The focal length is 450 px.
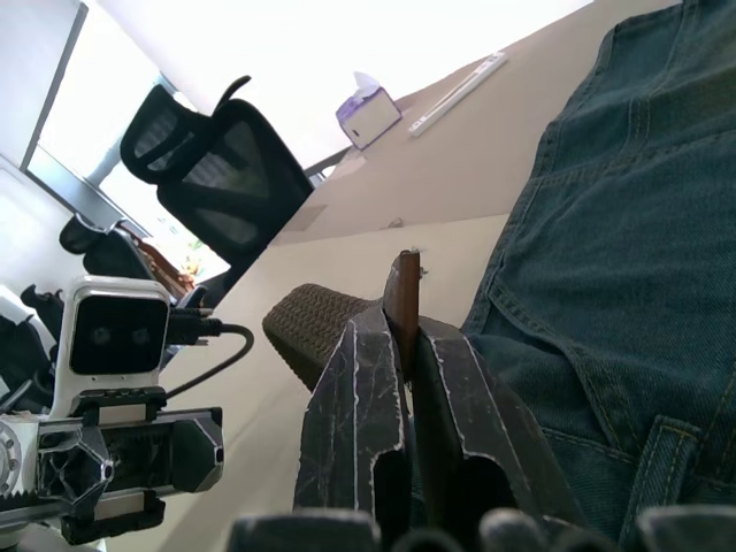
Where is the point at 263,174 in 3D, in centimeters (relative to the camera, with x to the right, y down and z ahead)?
(-25.4, -23.6, 109.8)

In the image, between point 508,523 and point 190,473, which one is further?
point 190,473

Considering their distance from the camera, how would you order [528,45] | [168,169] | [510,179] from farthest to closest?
[168,169] > [528,45] > [510,179]

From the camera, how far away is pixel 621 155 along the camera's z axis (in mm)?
299

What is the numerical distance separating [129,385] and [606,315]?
0.771 ft

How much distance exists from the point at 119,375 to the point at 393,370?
19.6 cm

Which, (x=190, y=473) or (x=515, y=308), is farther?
(x=515, y=308)

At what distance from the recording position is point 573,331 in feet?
0.740

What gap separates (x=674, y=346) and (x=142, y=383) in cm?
24.3

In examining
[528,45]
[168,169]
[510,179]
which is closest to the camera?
[510,179]

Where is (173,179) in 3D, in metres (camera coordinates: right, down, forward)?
(-0.526, -0.246, 1.213)

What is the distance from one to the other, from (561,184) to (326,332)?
218 mm

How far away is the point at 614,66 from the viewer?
39.5 centimetres

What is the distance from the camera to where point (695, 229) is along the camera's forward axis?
0.217 meters

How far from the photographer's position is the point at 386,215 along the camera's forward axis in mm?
512

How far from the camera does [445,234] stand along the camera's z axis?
390mm

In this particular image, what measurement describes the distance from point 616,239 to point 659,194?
0.117ft

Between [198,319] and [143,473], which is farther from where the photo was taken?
[198,319]

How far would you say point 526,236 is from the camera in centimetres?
30.1

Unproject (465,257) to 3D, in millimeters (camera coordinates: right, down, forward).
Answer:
(74, -11, 347)

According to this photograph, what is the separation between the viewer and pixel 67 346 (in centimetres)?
20.4

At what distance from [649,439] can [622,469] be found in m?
0.014

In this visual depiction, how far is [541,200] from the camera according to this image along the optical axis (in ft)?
1.048
